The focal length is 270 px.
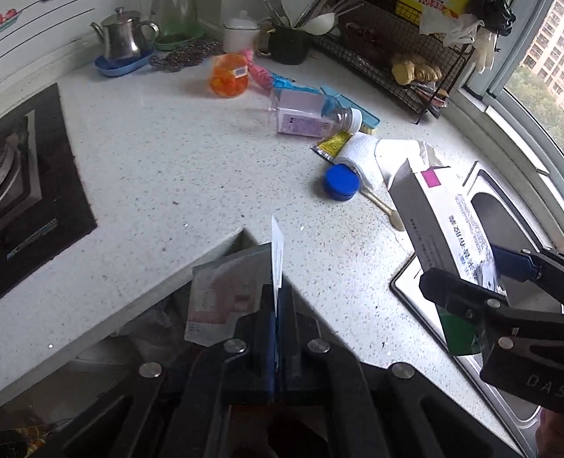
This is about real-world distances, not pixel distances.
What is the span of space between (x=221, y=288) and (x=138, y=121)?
31.1 centimetres

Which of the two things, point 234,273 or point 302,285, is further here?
point 302,285

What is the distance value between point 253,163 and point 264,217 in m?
0.081

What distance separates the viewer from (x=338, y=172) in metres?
0.322

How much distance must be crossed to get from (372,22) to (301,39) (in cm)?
22.8

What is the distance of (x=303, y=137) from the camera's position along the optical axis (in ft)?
1.223

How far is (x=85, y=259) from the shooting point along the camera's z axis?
0.230 metres

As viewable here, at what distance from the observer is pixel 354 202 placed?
0.330 metres

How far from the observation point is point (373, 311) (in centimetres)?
26.5

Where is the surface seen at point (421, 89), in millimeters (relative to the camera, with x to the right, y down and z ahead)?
(280, -274, 435)

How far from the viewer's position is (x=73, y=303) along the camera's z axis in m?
0.206

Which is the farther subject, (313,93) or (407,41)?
(407,41)

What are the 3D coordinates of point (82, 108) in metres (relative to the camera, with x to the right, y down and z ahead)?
(-0.337, -0.202, 0.332)

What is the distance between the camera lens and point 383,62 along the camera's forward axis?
477 millimetres

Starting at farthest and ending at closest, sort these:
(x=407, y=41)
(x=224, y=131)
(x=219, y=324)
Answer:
1. (x=407, y=41)
2. (x=224, y=131)
3. (x=219, y=324)

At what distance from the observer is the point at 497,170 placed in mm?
471

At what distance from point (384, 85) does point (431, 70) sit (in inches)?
4.33

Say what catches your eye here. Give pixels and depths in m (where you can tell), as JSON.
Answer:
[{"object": "orange net bag", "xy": [229, 75]}, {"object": "blue lid", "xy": [342, 183], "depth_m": 0.317}, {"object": "thin foil sachet", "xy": [227, 300], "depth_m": 0.158}, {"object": "clear bottle", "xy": [311, 117]}]
